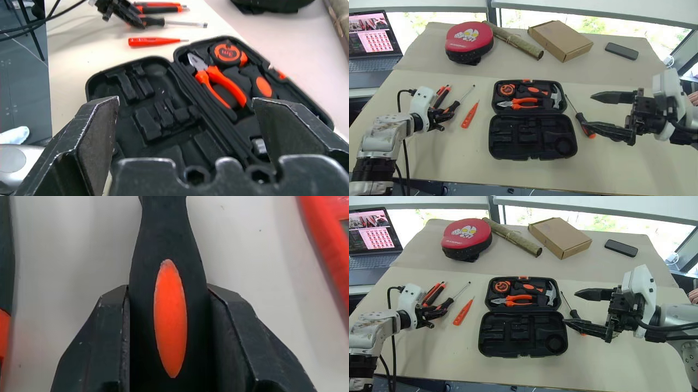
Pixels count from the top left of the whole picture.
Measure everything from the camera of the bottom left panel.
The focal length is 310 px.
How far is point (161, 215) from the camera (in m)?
0.09
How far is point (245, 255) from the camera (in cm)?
10.7
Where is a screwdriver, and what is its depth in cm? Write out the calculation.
Location: (170, 318)
Edge pixels: (132, 267), (202, 265)
Size in pixels = √((202 - 132)² + (267 - 265)²) = 70 px
True size ≈ 1.9 cm
Distance from the camera = focal length × true size / size in pixels = 310 × 1.9 / 70 = 8.4 cm
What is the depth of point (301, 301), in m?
0.10
